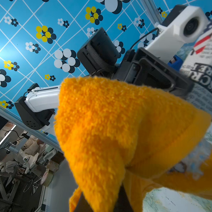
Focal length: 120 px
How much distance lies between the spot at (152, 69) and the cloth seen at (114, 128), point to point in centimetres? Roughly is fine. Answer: I'd say 11 cm.
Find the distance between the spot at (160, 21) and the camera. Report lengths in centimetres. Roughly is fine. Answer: The camera is 74 cm from the spot at (160, 21).
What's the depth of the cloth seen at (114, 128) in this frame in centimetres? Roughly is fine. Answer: The cloth seen at (114, 128) sits about 6 cm away.
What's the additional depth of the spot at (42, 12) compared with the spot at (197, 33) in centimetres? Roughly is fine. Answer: Around 42 cm deeper.
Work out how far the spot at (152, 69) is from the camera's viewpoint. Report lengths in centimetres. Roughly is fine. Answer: Roughly 14 cm from the viewpoint.
